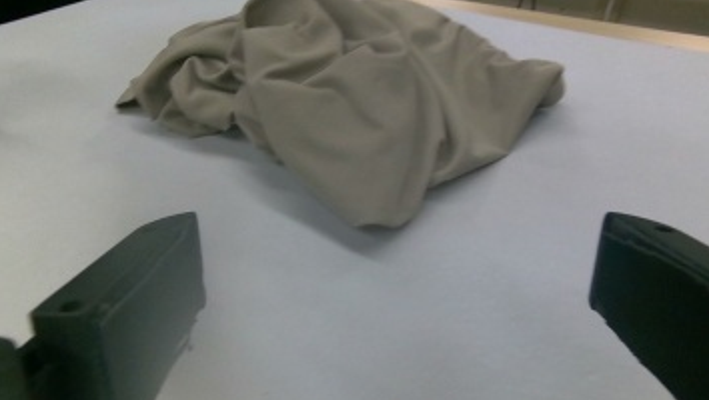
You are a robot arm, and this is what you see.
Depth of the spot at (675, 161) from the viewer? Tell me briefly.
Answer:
From the viewpoint of this photo, the spot at (675, 161) is 236 millimeters away.
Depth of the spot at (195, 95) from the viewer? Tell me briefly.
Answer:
From the viewpoint of this photo, the spot at (195, 95) is 251 millimeters away.
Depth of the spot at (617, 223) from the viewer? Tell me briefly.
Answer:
From the viewpoint of this photo, the spot at (617, 223) is 85 millimeters away.
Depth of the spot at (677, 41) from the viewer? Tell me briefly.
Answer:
From the viewpoint of this photo, the spot at (677, 41) is 409 millimeters away.
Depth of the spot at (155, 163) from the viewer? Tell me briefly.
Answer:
From the viewpoint of this photo, the spot at (155, 163) is 254 millimeters away.
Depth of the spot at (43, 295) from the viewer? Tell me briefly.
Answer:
From the viewpoint of this photo, the spot at (43, 295) is 185 millimeters away.
